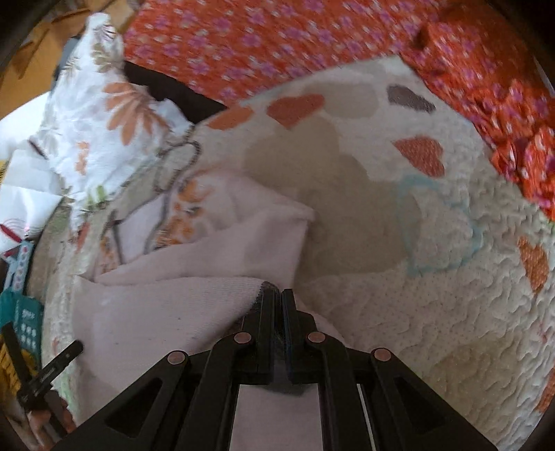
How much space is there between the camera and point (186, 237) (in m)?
0.20

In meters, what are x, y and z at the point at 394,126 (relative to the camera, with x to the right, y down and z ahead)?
(0.140, -0.130, 0.194)

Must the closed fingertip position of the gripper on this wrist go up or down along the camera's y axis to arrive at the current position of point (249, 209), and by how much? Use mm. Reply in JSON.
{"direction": "up", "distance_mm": 61}

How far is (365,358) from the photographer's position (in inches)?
2.71

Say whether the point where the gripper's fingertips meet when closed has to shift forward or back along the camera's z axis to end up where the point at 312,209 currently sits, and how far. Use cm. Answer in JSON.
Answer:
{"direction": "forward", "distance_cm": 4.5}

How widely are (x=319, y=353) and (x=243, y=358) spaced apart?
29mm

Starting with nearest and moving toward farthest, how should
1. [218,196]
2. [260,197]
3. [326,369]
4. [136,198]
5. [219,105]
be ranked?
1. [326,369]
2. [260,197]
3. [218,196]
4. [136,198]
5. [219,105]

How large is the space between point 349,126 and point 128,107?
0.37m

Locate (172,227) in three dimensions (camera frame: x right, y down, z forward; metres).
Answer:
(-0.114, -0.013, 0.221)

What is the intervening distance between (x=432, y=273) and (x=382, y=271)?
0.04 meters

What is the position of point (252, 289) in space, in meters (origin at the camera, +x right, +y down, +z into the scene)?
(-0.014, 0.033, 0.136)

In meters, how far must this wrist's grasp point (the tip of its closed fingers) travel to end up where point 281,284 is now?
0.01

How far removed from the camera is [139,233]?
10.09 inches

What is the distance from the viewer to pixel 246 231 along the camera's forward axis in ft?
0.54

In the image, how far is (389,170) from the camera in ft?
0.59

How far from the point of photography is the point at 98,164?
31.0cm

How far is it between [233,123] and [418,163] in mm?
265

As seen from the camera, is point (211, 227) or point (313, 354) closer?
point (313, 354)

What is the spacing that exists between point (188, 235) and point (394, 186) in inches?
7.98

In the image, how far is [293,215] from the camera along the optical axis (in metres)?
0.16

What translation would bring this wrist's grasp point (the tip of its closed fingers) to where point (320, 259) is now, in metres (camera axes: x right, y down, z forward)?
(0.036, -0.020, 0.039)

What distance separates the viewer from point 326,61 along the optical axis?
0.30m

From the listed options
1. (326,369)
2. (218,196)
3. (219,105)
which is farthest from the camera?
(219,105)

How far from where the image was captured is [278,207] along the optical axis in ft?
0.55

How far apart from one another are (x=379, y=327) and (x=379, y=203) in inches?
4.10

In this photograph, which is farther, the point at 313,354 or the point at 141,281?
the point at 141,281

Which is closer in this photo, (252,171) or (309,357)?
(309,357)
